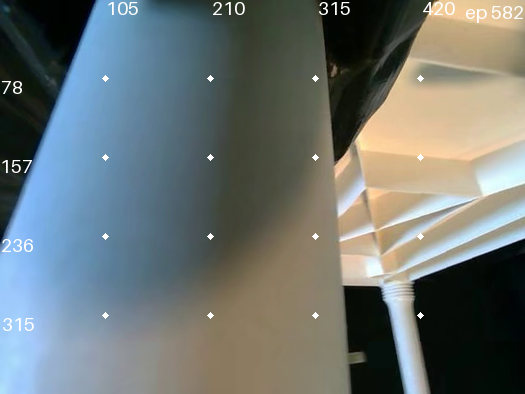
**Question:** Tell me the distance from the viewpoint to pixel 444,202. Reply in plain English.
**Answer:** 11.1 inches from the camera.

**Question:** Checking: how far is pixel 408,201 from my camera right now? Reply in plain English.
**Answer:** I'd estimate 11.7 inches.

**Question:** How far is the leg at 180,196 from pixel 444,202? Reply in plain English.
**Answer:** roughly 11.3 inches

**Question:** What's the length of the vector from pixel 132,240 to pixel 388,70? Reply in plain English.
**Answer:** ~2.1 inches

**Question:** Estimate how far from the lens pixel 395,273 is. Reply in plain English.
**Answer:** I'd say 20.8 inches.

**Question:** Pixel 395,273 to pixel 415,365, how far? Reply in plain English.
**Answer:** I get 5.7 inches.

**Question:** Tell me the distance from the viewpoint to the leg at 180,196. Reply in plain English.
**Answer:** Somewhere near 2.0 inches.

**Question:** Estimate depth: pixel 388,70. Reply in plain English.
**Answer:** That's 2.4 inches.

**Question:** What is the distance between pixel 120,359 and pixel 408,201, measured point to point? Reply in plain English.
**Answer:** Around 11.7 inches.

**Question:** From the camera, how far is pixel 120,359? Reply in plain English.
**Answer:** Around 1.7 inches.

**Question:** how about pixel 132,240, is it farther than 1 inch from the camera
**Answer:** yes

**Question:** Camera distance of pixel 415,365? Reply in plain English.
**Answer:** Around 20.2 inches.

